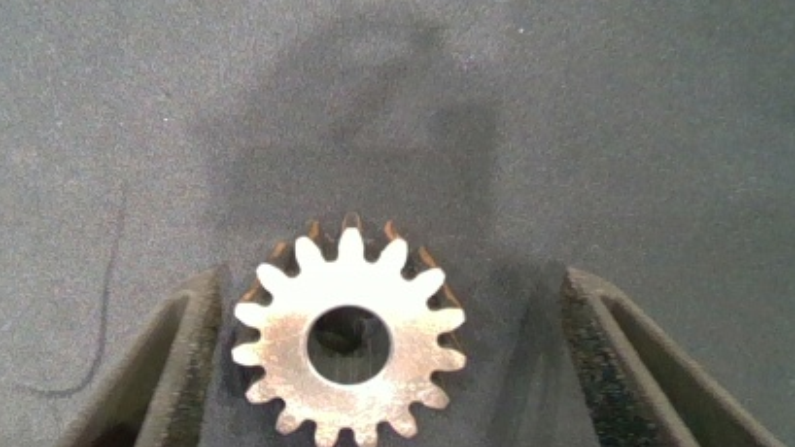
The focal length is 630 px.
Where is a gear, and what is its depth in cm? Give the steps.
Location: (337, 284)
Edge pixels: (314, 240), (380, 423)
Size in pixels = √((380 - 314)² + (423 - 240)²) = 195 px
True size ≈ 3.5 cm
Depth = focal length × true size / size in pixels = 630 × 3.5 / 195 = 11.3 cm
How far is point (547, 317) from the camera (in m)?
0.136
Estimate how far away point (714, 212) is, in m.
0.129
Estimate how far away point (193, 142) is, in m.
0.129
